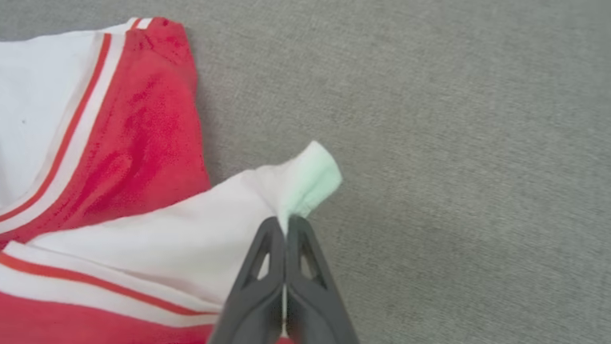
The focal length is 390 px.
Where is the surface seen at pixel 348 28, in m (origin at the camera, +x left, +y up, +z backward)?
(-0.026, 0.087, -0.245)

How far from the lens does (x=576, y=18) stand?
10.12 inches

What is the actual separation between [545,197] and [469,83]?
0.07m

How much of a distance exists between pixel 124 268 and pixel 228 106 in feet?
0.40

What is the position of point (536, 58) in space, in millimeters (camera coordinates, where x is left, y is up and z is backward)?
(-136, 67, -241)

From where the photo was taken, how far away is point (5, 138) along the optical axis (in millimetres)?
208

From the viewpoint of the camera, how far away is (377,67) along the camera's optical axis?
23.5cm

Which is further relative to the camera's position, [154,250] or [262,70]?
[262,70]

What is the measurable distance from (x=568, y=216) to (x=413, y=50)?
0.403 ft

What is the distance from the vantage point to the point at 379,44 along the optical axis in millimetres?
241

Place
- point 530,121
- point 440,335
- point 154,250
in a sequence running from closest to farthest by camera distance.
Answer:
1. point 154,250
2. point 440,335
3. point 530,121

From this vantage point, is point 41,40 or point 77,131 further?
point 41,40

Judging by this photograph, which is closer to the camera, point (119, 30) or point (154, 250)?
point (154, 250)

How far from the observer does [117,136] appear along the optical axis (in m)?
0.19

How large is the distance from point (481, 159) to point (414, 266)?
6.9 centimetres

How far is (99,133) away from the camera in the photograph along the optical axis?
19.3 cm

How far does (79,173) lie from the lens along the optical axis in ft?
0.61

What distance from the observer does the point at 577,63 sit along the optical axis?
0.24 metres

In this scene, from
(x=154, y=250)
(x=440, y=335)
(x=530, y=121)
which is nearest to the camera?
(x=154, y=250)

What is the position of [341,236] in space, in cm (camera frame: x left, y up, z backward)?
(-1.8, -3.3, -20.1)

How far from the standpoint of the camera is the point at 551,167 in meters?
0.21

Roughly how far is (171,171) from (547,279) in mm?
193

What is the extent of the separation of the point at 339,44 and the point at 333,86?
0.03m
